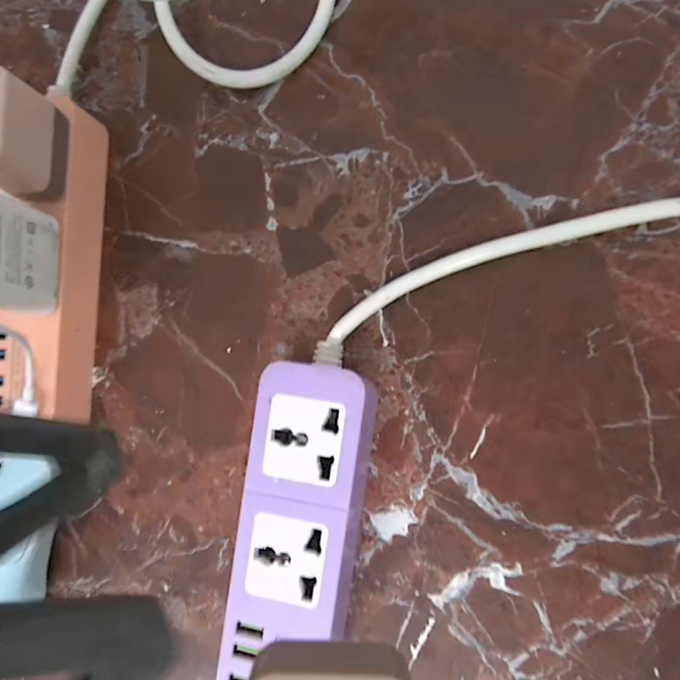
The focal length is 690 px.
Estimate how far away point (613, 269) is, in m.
0.300
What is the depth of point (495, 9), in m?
0.318
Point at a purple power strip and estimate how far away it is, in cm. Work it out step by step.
Location: (294, 558)
Endpoints: (236, 547), (353, 564)
Size in pixels = sqrt((353 - 236)**2 + (564 - 547)**2) = 118 px
Physical size ~ 5.2 cm
Distance = focal length * physical size / size in pixels = 690 * 5.2 / 118 = 30.4 cm
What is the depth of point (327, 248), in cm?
33.4
